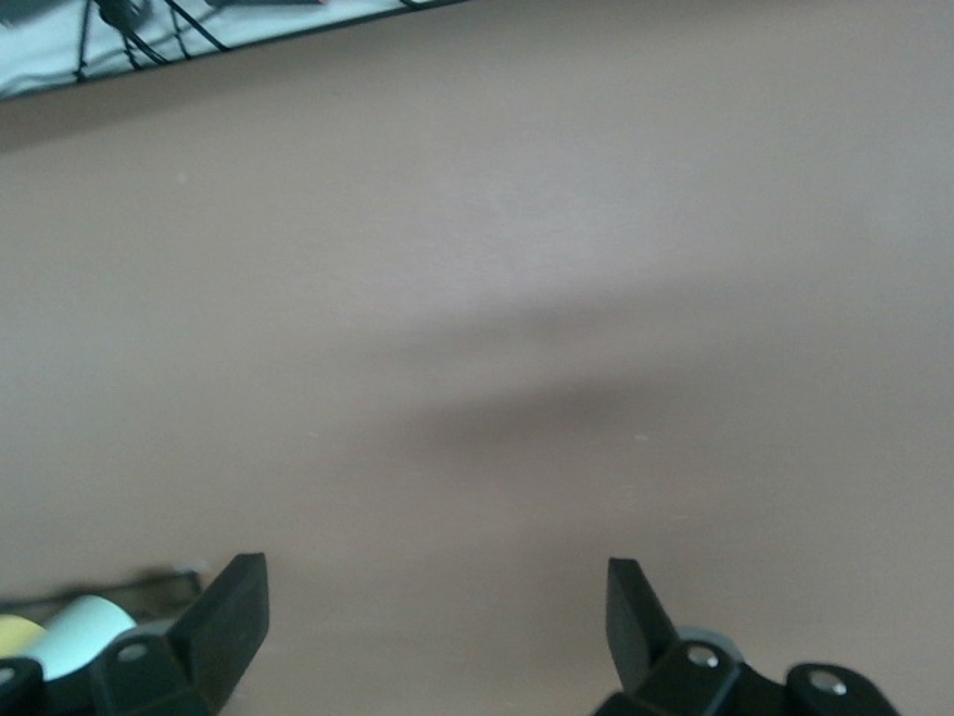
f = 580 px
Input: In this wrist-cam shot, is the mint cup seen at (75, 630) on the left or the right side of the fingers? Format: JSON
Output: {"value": "left"}
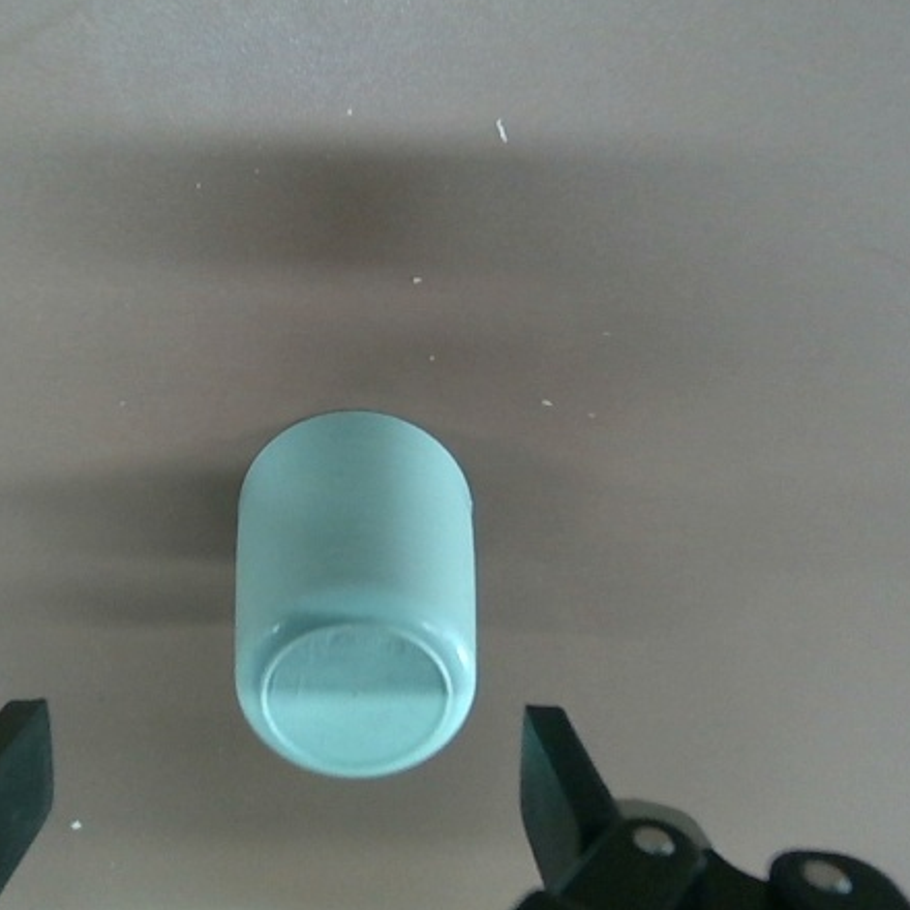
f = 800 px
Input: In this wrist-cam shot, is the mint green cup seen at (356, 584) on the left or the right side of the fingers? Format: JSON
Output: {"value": "right"}
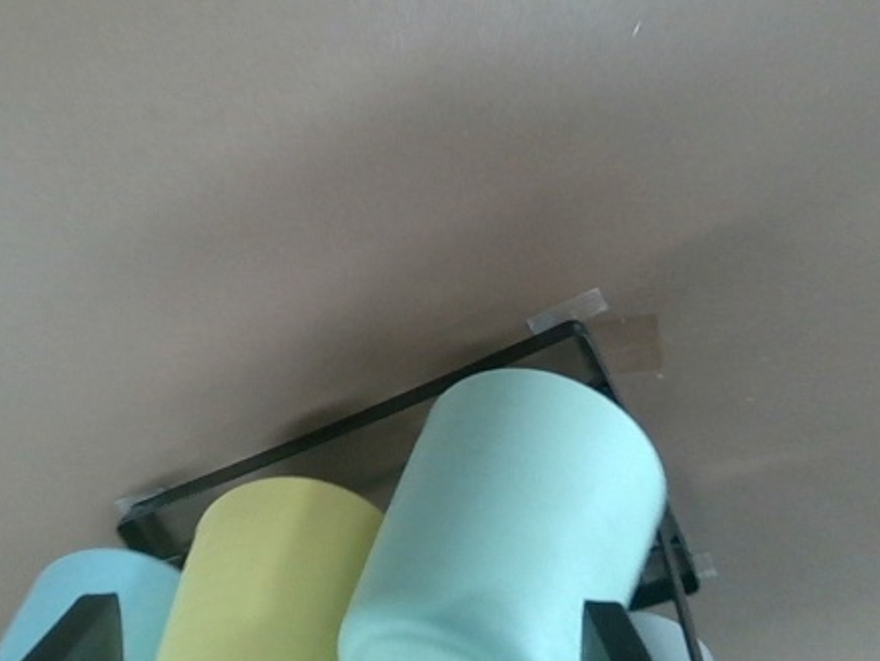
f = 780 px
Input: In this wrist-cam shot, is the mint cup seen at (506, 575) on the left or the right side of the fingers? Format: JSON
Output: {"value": "right"}
